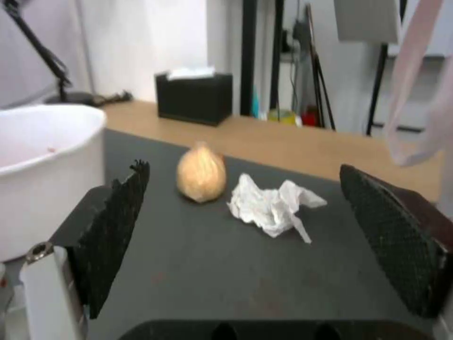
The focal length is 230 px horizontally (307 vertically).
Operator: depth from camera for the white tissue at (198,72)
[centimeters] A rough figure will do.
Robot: That's 66 cm.
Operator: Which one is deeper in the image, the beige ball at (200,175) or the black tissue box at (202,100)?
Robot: The black tissue box is further away.
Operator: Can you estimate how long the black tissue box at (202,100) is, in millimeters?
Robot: I make the black tissue box at (202,100) about 230 mm.
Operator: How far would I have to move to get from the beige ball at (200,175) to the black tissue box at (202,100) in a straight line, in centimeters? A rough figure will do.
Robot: Roughly 35 cm.
